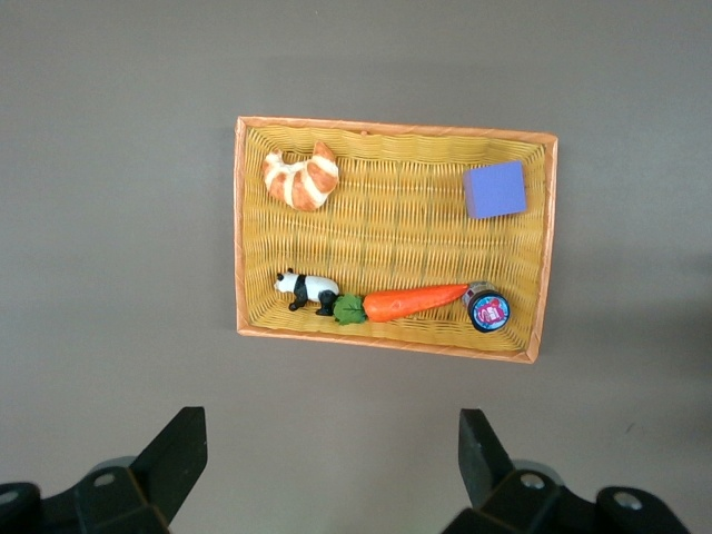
### In order to align with the panda toy at (319,289), should the arm translate left or right?
left

### What about the carrot at (392,305), within 21 cm of the jaw tips?
No

### Please estimate how far the panda toy at (319,289) lies ahead of the gripper tips along its pointing axis. Answer in centimeters. Just the number.
42.6

